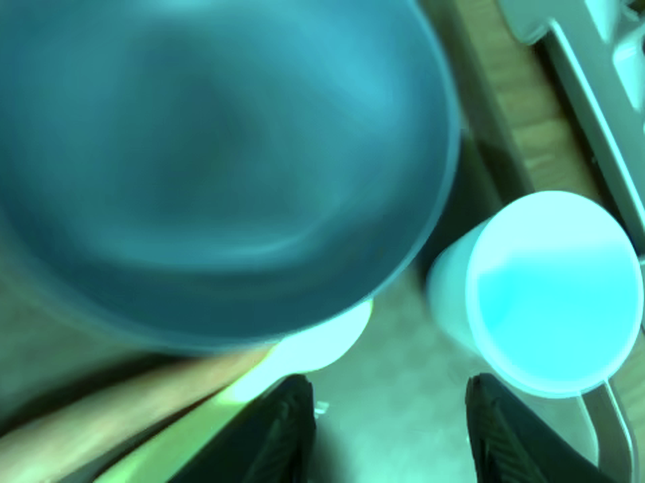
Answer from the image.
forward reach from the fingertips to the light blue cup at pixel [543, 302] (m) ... 0.10
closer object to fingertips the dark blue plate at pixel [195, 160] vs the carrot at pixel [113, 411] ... carrot
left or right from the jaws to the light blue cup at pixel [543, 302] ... right
